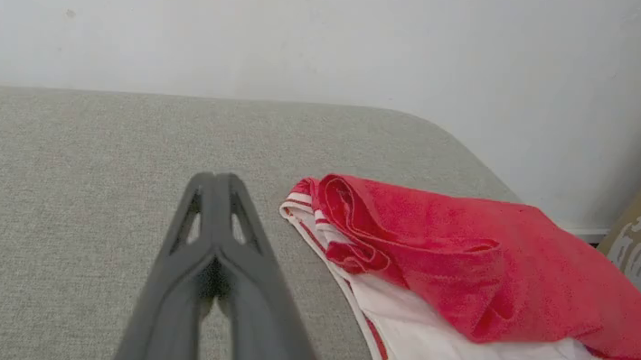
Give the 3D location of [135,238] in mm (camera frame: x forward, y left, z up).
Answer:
(255, 110, -36)

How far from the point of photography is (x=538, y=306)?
25.7 centimetres

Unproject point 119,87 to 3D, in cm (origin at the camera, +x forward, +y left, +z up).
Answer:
(54.4, 26.3, 12.1)

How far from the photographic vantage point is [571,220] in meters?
0.906

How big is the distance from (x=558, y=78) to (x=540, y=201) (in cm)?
24.1

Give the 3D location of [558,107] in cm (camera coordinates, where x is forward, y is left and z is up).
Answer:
(73.0, -34.1, 10.9)

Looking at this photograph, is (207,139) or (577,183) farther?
(577,183)

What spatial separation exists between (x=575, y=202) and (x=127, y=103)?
78.5 centimetres

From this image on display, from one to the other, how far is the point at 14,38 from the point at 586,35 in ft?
2.451

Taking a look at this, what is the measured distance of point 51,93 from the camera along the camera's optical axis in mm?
375

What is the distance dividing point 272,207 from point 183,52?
318 millimetres

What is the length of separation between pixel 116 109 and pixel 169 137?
6.7 cm

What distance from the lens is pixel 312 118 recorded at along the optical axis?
0.459 m

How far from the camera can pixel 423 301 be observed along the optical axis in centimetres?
26.9

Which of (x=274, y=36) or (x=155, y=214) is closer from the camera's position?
(x=155, y=214)

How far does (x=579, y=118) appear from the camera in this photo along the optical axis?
753 mm

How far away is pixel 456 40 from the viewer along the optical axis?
61.6 centimetres

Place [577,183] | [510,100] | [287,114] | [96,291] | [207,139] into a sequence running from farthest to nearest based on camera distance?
[577,183] > [510,100] > [287,114] > [207,139] > [96,291]

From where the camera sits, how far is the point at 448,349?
0.238 metres

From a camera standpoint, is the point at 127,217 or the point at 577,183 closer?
the point at 127,217

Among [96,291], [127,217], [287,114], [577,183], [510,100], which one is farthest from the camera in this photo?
[577,183]

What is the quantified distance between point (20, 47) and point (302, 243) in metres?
0.449

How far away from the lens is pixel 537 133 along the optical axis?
75.4 cm
